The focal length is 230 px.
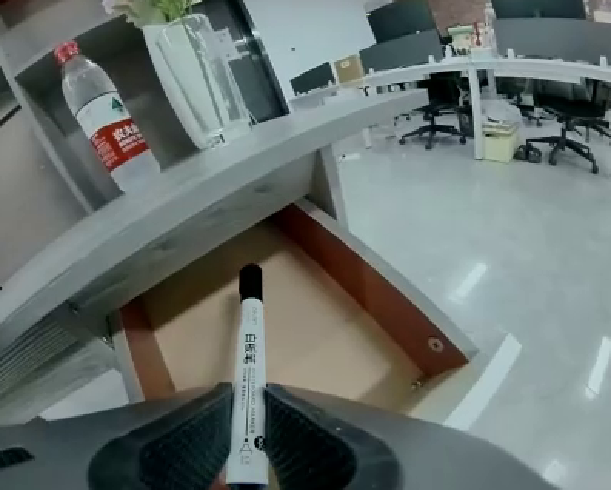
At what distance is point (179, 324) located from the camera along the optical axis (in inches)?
7.28

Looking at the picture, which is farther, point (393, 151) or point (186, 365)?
point (393, 151)

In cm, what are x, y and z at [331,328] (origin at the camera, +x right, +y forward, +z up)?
(2.4, 18.9, -6.9)

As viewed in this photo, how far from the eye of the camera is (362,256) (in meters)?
0.166

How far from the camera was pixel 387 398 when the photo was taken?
153 mm

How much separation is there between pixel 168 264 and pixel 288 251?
12.5cm

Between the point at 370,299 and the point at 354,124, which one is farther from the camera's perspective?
the point at 370,299

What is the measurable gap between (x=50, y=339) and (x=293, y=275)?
20.5 centimetres

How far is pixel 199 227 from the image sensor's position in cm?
15.1

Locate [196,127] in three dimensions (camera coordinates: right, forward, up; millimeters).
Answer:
(-141, 279, 166)

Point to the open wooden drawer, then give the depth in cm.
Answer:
(345,321), 19.3 cm

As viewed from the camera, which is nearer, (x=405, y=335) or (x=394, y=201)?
(x=405, y=335)

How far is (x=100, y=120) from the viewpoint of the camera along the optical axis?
19.4cm

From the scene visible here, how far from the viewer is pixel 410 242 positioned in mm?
1176

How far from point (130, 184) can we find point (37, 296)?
0.247 meters

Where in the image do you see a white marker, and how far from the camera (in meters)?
(245, 358), 0.111 meters

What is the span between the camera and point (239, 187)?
0.096 metres

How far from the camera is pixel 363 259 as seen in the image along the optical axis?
0.540 feet

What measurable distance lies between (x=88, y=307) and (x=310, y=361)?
173mm
